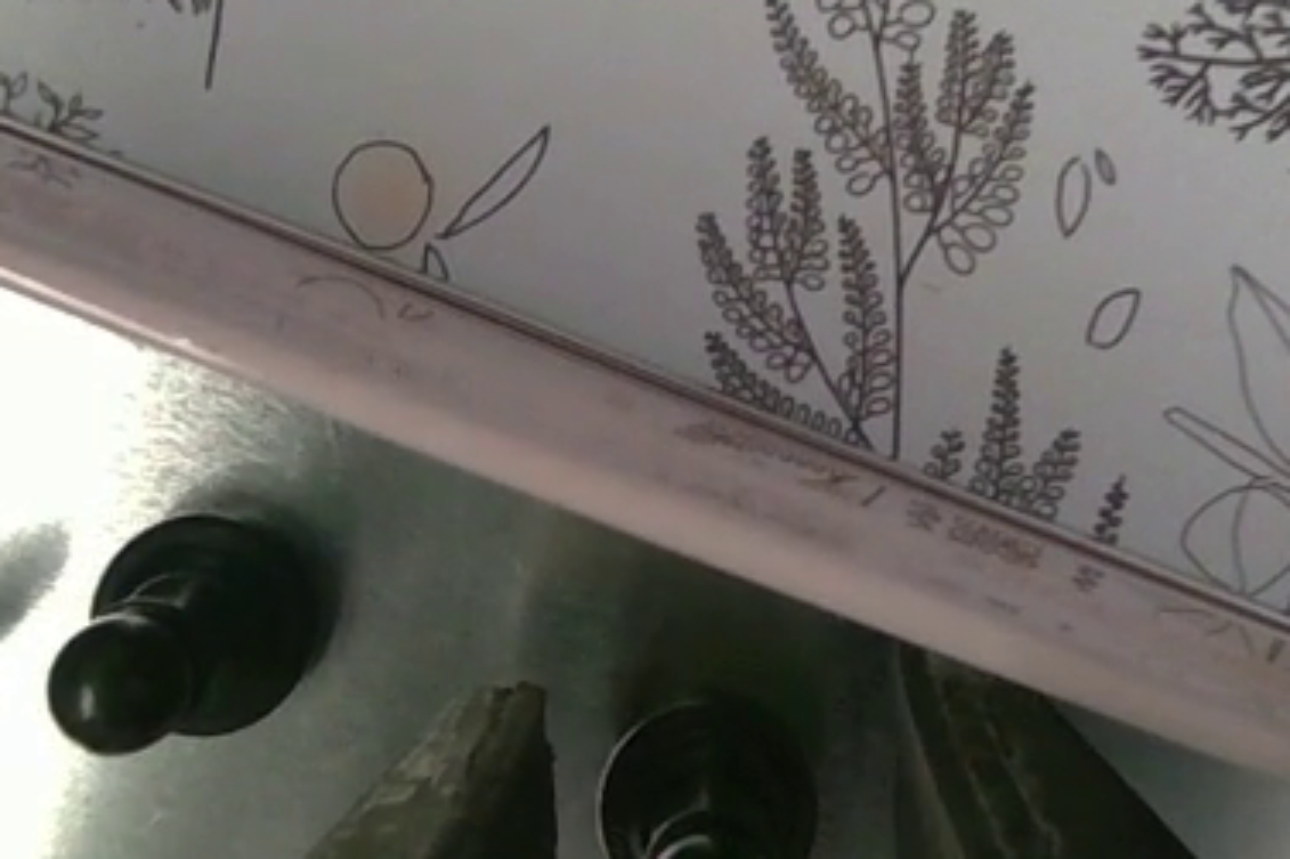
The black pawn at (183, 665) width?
About 1.5 cm.
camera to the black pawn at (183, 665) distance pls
About 9.4 cm.
